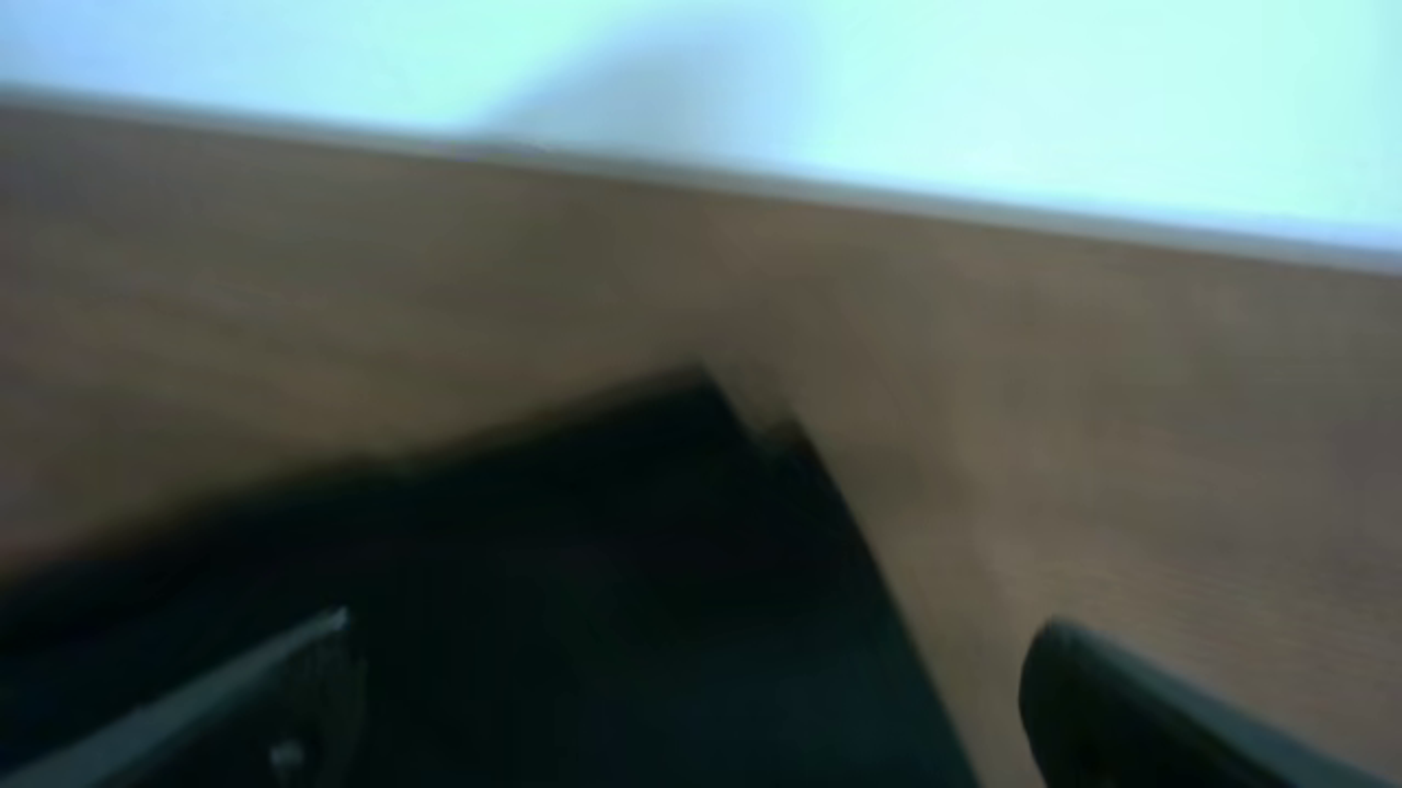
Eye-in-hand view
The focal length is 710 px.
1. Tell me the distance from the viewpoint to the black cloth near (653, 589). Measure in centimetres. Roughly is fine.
about 22 centimeters
